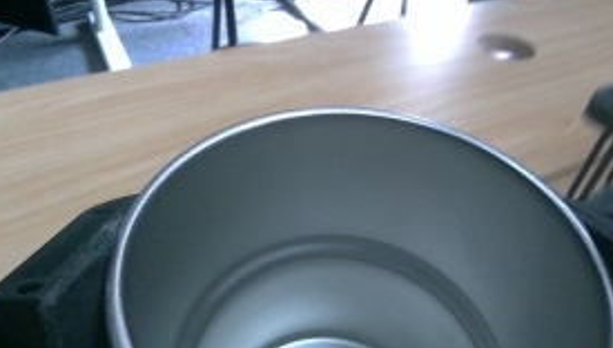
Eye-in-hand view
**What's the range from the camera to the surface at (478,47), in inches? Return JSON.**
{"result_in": 16.7}

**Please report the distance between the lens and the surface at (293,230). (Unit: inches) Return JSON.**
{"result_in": 4.0}

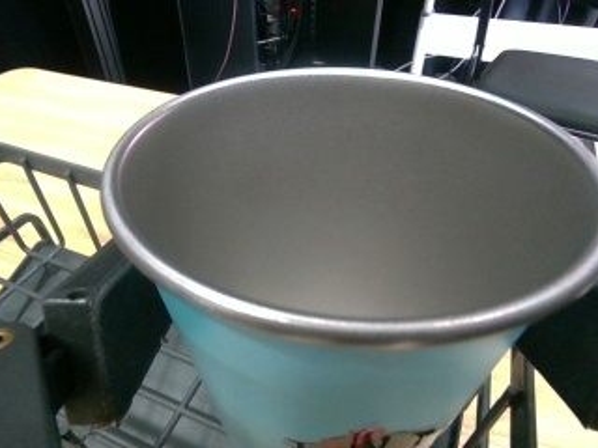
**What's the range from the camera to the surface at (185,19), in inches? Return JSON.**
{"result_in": 55.8}

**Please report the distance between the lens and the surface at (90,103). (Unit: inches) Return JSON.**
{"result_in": 17.8}

